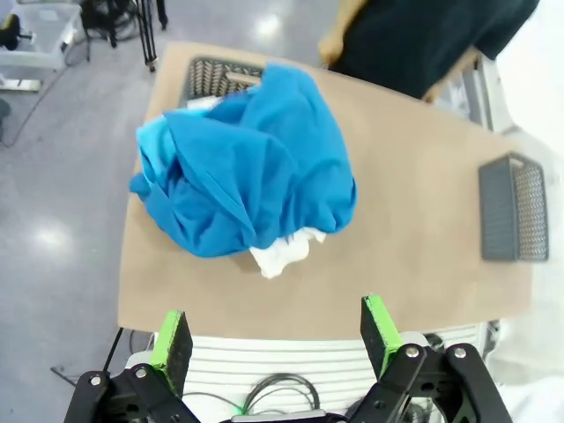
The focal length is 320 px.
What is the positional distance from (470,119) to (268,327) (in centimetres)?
226.1

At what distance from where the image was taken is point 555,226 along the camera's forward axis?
148.5 cm

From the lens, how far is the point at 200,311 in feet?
1.796

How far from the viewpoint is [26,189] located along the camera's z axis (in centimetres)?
118.5

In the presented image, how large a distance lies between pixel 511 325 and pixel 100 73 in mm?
2957

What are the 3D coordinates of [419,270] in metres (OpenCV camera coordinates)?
(0.323, 0.133, 0.694)

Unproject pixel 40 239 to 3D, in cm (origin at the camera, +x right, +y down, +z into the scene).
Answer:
(-112.9, 12.1, 117.9)

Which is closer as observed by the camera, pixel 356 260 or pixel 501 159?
pixel 356 260

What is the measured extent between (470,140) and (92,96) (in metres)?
1.647

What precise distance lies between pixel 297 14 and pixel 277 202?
75.55 inches

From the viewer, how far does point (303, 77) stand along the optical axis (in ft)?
1.415

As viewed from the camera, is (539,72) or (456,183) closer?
(456,183)

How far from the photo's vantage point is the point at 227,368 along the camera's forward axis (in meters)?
0.678

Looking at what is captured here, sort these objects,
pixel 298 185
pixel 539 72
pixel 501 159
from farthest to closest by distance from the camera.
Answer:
pixel 539 72
pixel 501 159
pixel 298 185

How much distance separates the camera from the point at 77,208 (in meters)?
1.257

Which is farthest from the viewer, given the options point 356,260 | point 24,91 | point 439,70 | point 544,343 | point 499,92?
point 499,92

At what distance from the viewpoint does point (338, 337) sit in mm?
616

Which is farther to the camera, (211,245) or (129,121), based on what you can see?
(129,121)

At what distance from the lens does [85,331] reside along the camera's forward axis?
1.191 meters

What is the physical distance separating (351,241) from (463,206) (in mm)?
369

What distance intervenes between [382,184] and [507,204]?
36.1 cm

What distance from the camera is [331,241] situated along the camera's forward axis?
63.9 cm

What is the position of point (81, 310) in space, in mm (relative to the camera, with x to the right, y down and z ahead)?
(-911, 442, 1199)
